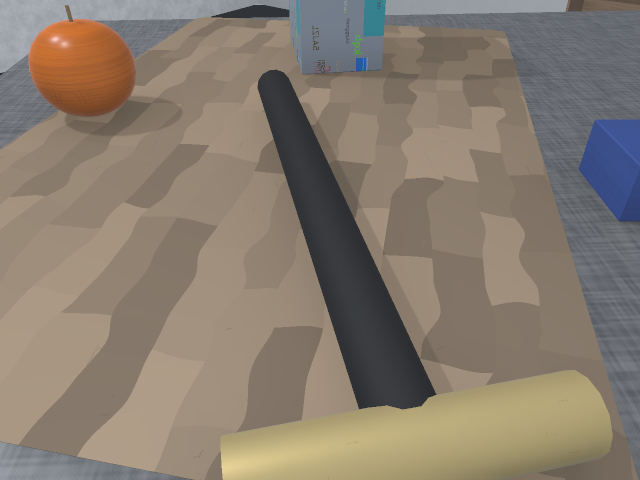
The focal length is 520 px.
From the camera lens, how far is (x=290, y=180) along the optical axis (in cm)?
27.0

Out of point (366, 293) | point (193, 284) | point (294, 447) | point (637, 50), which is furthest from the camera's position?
point (637, 50)

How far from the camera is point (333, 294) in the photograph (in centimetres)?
19.7

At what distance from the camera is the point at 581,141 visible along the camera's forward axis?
342 mm

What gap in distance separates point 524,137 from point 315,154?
15.7 centimetres

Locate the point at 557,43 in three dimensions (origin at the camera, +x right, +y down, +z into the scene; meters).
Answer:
(0.234, -0.194, 0.514)

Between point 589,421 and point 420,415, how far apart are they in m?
0.049

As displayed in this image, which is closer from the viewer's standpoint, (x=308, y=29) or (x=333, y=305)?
(x=333, y=305)

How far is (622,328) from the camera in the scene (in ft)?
0.687

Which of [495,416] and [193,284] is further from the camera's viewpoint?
[193,284]

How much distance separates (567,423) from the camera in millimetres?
148

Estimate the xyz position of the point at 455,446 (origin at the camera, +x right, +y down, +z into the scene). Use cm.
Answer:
(3.7, 5.6, 14.2)

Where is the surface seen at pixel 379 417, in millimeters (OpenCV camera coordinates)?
(17, 50, 147)

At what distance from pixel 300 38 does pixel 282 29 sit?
0.469ft

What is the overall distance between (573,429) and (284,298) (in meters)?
0.120

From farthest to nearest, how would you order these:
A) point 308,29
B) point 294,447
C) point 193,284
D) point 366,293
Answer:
1. point 308,29
2. point 193,284
3. point 366,293
4. point 294,447

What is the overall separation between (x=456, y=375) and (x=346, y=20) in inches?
12.95

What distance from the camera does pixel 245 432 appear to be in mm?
147

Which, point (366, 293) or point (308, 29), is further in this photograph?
point (308, 29)

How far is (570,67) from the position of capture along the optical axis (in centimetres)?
45.8

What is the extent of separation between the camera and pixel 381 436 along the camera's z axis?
14.2 centimetres

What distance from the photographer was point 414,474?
0.140 m

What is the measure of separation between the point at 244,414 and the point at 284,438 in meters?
0.040
